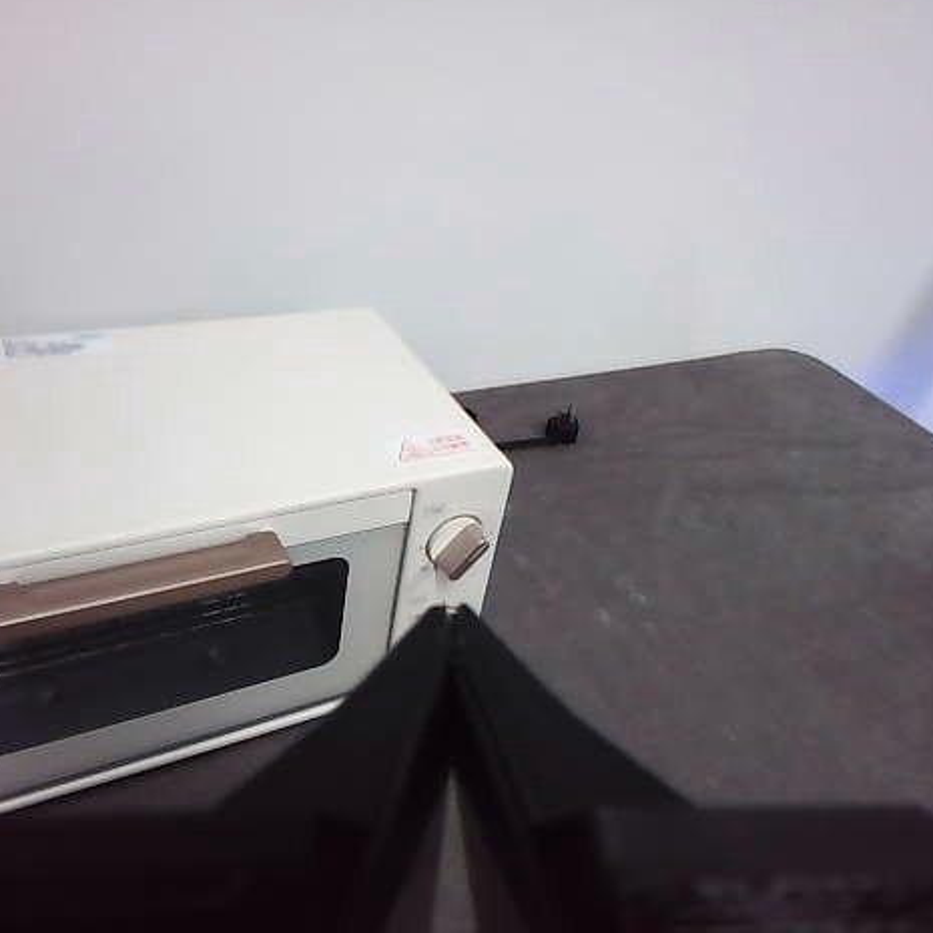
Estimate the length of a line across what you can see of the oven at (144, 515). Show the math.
Real span ≈ 26.2 cm
Endpoints: (128, 330), (167, 762)
Span in pixels = √((167 - 128)² + (762 - 330)²) = 434 px
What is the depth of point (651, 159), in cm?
92.7
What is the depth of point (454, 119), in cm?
80.2
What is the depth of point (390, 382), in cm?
57.6
